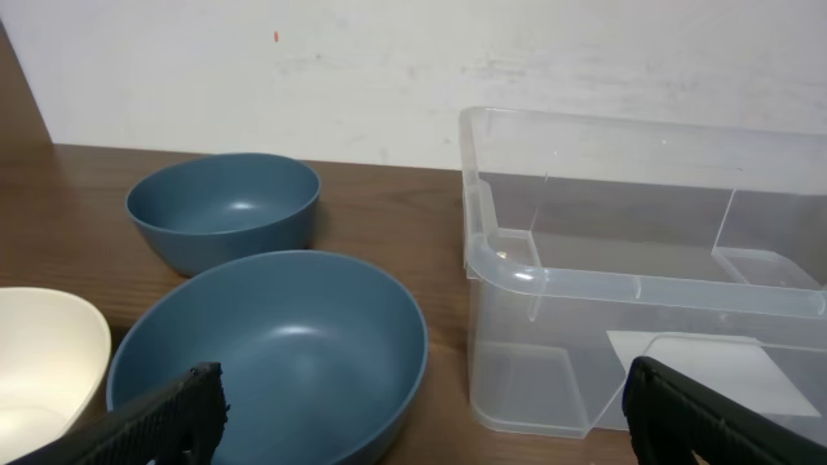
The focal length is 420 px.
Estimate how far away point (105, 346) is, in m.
0.23
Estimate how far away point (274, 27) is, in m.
0.52
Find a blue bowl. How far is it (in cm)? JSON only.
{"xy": [222, 208], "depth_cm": 46.1}
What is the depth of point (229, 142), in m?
0.61
